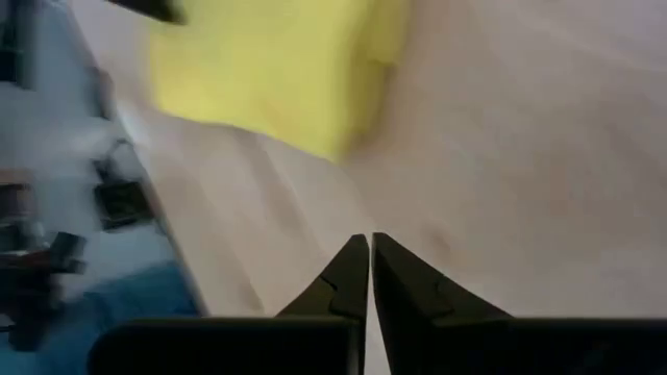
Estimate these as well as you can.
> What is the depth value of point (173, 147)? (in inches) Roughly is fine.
roughly 12 inches
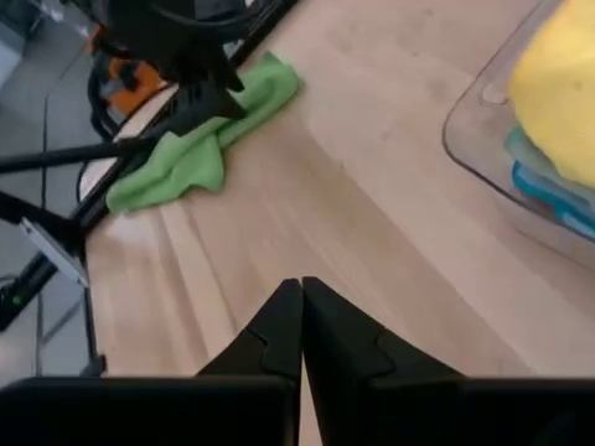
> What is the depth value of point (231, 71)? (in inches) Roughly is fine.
roughly 18 inches
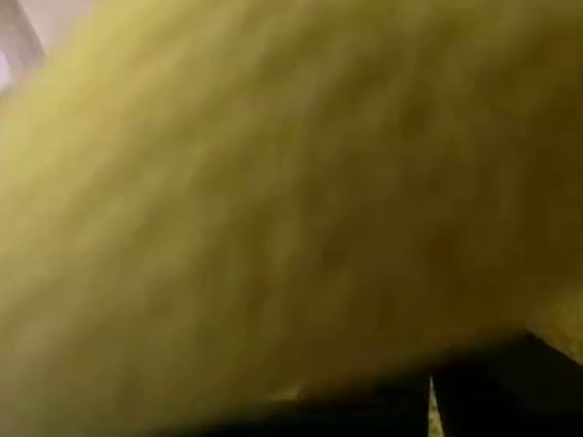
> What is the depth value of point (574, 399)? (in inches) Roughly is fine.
roughly 2 inches
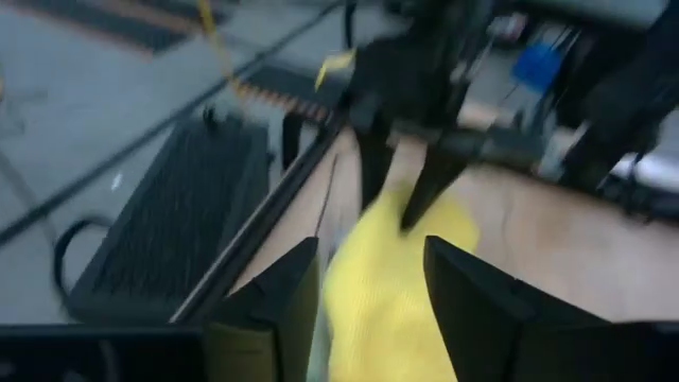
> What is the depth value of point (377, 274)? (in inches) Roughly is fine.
roughly 9 inches
